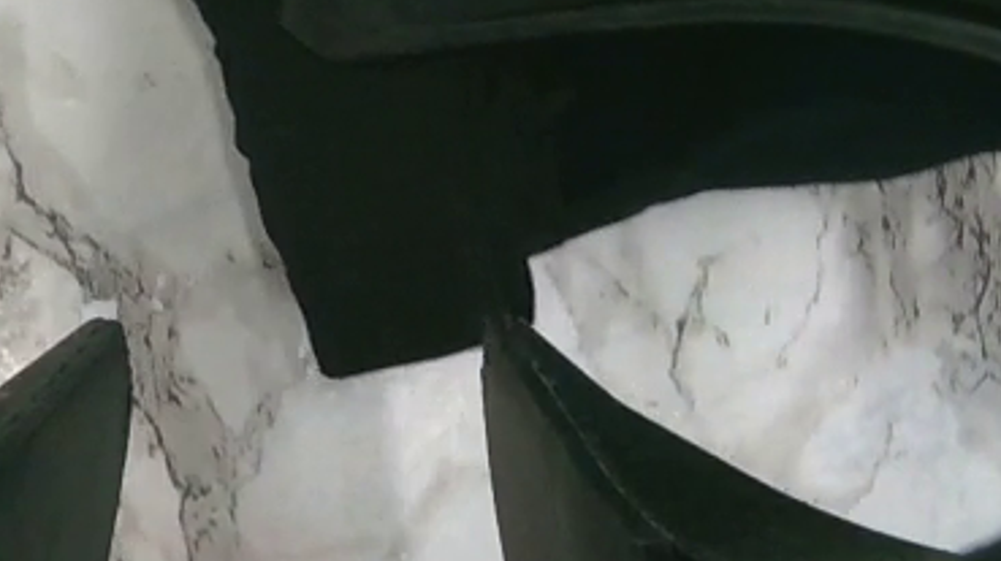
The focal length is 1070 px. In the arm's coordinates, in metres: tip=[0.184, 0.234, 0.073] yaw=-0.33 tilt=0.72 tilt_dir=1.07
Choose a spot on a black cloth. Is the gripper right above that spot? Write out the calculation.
Black cloth: at (408, 180)
Going straight down, the gripper lands at: (271, 258)
Error right in the picture ≈ 0.025 m
Error up in the picture ≈ 0.015 m
Picture right, in the arm's axes = (cos(yaw), sin(yaw)) = (cos(-0.33), sin(-0.33)) = (0.946, -0.324)
Picture up, in the arm's axes = (-sin(yaw), cos(yaw)) = (0.324, 0.946)
Move = error right × picture right + error up × picture up = 0.025 × (0.946, -0.324) + 0.015 × (0.324, 0.946) = (0.029, 0.006) m
Goal = tip + move = (0.184, 0.234) + (0.029, 0.006) = (0.213, 0.240) m
Length of the move = √(0.029² + 0.006²) = 0.030 m
Lined up (within 0.02 m)? 0.030 ≥ 0.02, so no
